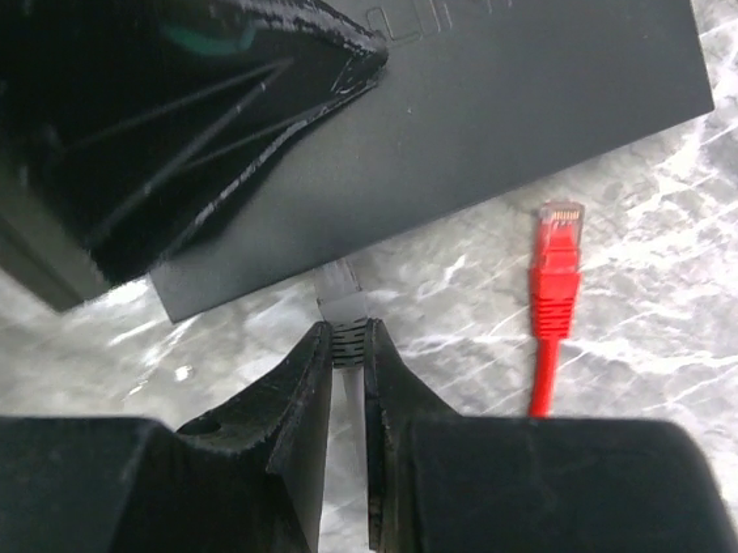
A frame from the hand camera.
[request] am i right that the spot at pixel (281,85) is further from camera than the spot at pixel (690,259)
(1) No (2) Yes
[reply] (1) No
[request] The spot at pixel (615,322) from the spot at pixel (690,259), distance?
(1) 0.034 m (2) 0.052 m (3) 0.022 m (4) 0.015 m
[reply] (1) 0.034 m
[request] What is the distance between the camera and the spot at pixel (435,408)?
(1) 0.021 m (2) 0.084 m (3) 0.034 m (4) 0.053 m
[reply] (2) 0.084 m
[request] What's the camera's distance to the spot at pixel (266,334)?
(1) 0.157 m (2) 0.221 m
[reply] (1) 0.157 m
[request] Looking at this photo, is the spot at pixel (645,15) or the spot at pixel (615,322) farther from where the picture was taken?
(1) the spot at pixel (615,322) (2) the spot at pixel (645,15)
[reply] (1) the spot at pixel (615,322)
